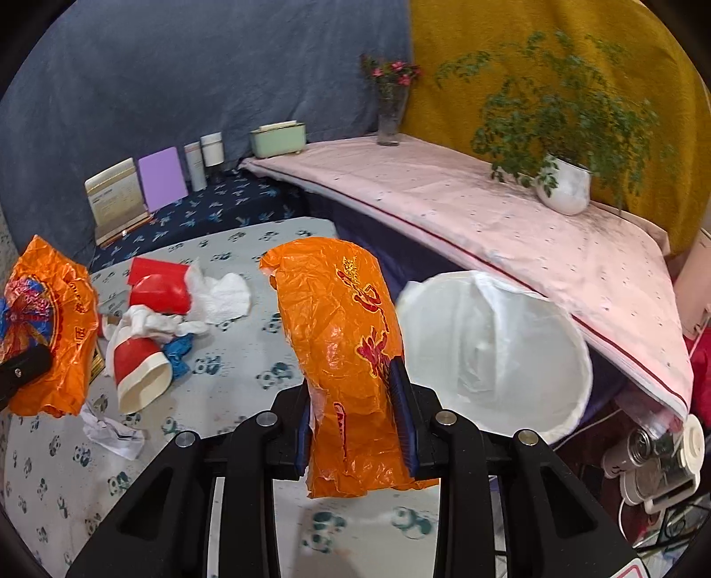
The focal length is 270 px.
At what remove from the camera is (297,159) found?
0.80 m

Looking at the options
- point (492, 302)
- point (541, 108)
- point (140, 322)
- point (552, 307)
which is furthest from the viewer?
point (541, 108)

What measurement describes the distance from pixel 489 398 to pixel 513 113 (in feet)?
1.92

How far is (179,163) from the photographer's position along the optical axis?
2.533 feet

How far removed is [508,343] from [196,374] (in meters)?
0.41

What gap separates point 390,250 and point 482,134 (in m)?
0.41

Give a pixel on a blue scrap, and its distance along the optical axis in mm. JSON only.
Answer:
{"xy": [180, 355], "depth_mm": 261}

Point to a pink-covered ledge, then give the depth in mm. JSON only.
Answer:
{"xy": [489, 213], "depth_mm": 484}

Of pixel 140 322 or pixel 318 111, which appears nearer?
pixel 140 322

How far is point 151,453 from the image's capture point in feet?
0.58

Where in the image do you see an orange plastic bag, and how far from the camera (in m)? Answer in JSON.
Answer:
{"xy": [342, 338], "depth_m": 0.101}

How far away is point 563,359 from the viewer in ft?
0.91

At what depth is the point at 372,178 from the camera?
62.7 centimetres

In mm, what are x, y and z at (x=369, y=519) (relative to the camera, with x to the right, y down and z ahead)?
(9, 162, 155)

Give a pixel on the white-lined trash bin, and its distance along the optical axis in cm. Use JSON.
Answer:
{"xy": [493, 351], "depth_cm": 37.3}

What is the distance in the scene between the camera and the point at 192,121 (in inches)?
28.27

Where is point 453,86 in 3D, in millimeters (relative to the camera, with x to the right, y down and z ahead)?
(366, -811, 777)

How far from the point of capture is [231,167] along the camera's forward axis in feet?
3.05

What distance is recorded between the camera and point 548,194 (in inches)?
20.72

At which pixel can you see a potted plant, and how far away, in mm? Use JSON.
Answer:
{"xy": [565, 186], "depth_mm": 481}

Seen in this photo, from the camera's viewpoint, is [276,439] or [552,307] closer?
[276,439]

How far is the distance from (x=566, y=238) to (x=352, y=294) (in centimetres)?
53.8

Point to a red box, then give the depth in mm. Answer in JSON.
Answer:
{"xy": [156, 289], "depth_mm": 283}
